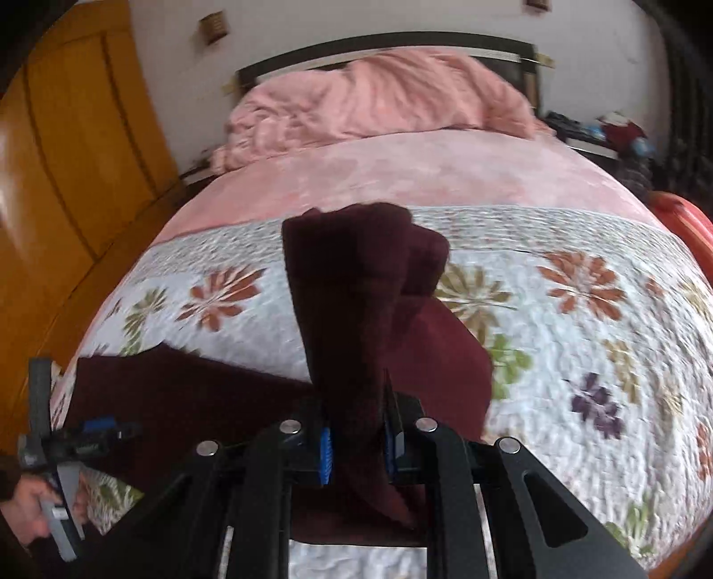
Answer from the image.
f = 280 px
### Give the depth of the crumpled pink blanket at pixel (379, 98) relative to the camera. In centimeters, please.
95.6

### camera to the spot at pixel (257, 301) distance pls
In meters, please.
0.400

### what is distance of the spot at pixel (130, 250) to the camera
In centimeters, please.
144.3

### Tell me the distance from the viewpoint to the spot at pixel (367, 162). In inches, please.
30.4

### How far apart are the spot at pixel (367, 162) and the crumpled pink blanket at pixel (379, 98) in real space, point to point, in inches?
19.8

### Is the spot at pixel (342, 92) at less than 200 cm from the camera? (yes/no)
Yes.

